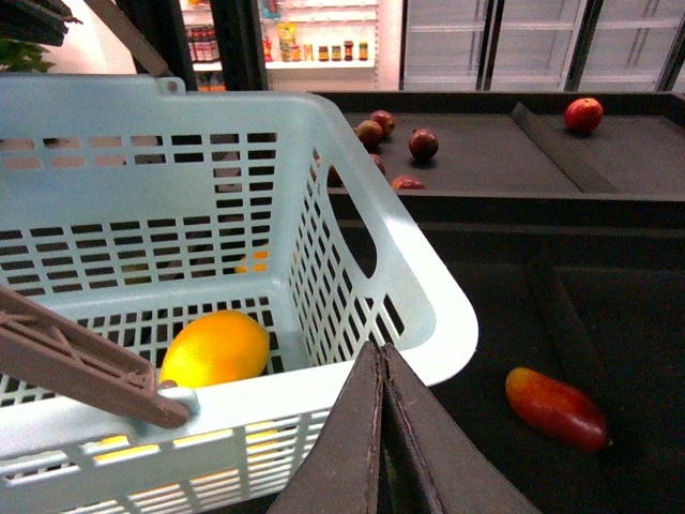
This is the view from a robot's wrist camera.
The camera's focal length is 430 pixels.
Operator: how wide is the red-orange fruit, more than 0.09 m?
Robot: No
Operator: Which one is closer to the lens, the lemon or the red-orange fruit, in this image?
Robot: The lemon
Operator: I'm wondering how far the lemon seen at (214, 347) is from the red-orange fruit seen at (556, 406). In m, please. No need to be exact.
Robot: 0.40 m
